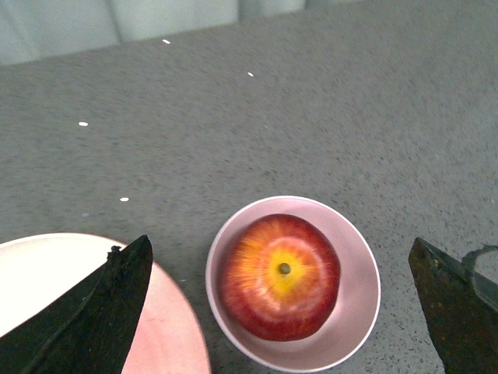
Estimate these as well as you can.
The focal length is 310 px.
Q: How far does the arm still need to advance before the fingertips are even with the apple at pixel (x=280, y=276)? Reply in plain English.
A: I'd say 0.058 metres.
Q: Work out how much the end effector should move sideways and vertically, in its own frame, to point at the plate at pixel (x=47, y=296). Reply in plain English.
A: The sideways and vertical offset from the gripper's axis to the plate at pixel (x=47, y=296) is 0.158 metres left and 0.112 metres down.
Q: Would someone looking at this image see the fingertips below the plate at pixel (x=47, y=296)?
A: No.
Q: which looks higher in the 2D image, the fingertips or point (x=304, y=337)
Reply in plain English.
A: In the 2D image, the fingertips appear higher than point (x=304, y=337).
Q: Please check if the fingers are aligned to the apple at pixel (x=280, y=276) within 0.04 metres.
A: no
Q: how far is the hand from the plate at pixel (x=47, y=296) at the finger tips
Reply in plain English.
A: The fingertips are 0.208 metres from the plate at pixel (x=47, y=296).
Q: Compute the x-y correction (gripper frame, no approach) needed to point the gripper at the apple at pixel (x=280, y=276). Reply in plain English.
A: To center the apple at pixel (x=280, y=276) on the tool axis, the gripper moves 0.009 metres right and 0.071 metres down.
